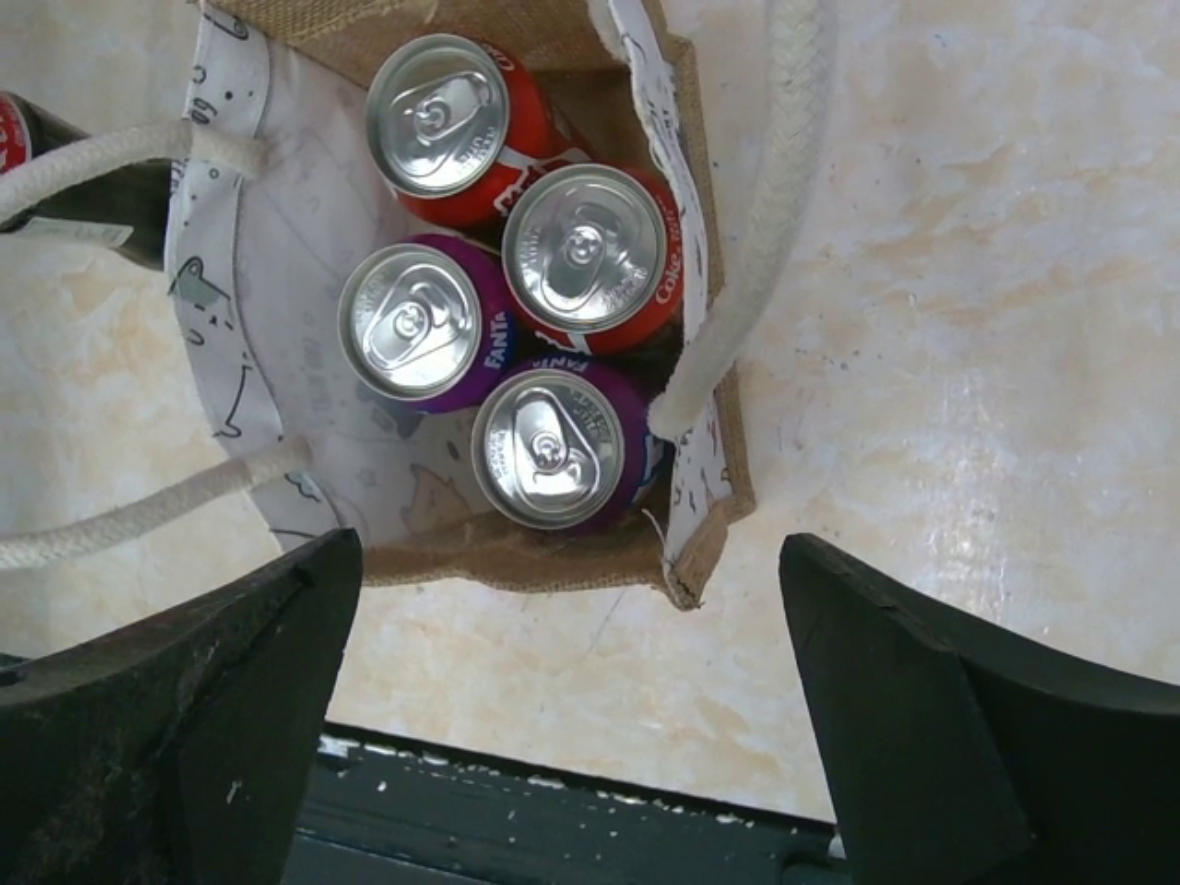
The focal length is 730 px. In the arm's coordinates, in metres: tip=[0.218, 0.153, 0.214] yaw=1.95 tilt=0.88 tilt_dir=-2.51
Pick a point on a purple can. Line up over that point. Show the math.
Purple can: at (428, 323)
Spot straight below the gripper: (664, 498)
Gap right in the image: about -0.077 m
Gap up in the image: about 0.060 m
Image right, in the arm's axes = (cos(yaw), sin(yaw)) = (cos(1.95), sin(1.95)) = (-0.370, 0.929)
Image up, in the arm's axes = (-sin(yaw), cos(yaw)) = (-0.929, -0.370)
Move = gap right * image right + gap up * image up = -0.077 * (-0.370, 0.929) + 0.060 * (-0.929, -0.370) = (-0.027, -0.094) m
Target = tip + move = (0.218, 0.153) + (-0.027, -0.094) = (0.191, 0.059) m
Distance to move = sqrt((-0.027)^2 + (-0.094)^2) = 0.098 m
Lined up before the move (within 0.02 m)? 0.098 >= 0.02, so no
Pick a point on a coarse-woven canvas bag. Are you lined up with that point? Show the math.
Coarse-woven canvas bag: at (268, 231)
Spot straight below the gripper: (664, 498)
Gap right in the image: about -0.148 m
Gap up in the image: about 0.098 m
Image right, in the arm's axes = (cos(yaw), sin(yaw)) = (cos(1.95), sin(1.95)) = (-0.370, 0.929)
Image up, in the arm's axes = (-sin(yaw), cos(yaw)) = (-0.929, -0.370)
Move = gap right * image right + gap up * image up = -0.148 * (-0.370, 0.929) + 0.098 * (-0.929, -0.370) = (-0.036, -0.174) m
Target = tip + move = (0.218, 0.153) + (-0.036, -0.174) = (0.182, -0.021) m
Distance to move = sqrt((-0.036)^2 + (-0.174)^2) = 0.178 m
Lined up (within 0.02 m)? 0.178 >= 0.02, so no
